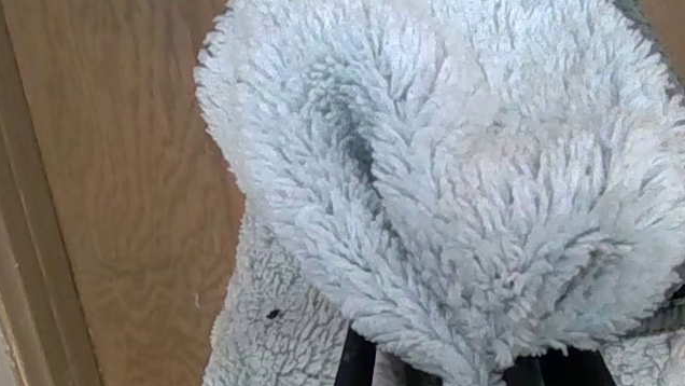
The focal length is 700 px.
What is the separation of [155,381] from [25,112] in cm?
21.9

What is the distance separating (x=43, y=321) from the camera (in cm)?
48.2

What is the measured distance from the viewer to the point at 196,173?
1.609 ft

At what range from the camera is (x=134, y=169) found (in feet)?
1.617

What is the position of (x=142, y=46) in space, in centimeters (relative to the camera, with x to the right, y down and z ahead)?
(-12.5, -9.0, 46.5)

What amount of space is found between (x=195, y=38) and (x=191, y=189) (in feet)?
0.332

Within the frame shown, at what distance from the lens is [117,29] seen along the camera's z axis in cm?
46.2

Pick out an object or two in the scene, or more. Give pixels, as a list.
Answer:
- fluffy pale cloth (459, 163)

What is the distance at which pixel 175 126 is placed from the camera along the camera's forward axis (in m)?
0.480

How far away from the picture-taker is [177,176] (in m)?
0.492

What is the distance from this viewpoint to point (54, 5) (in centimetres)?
46.0

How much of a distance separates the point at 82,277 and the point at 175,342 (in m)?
0.082

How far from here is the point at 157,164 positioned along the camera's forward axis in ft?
1.609

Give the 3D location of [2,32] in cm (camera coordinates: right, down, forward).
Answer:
(-20.9, -9.7, 46.1)
